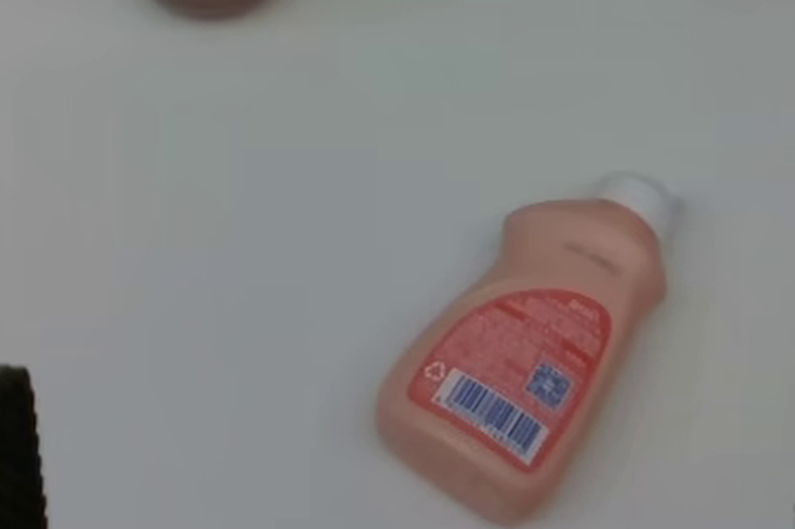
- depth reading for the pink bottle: 35.5 centimetres
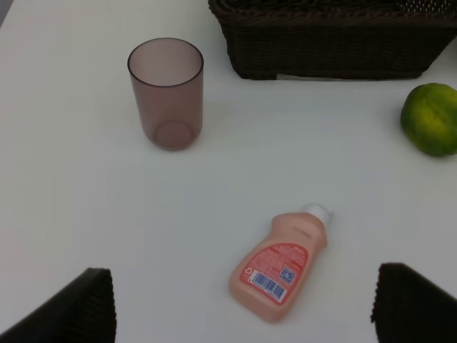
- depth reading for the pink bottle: 35.4 centimetres
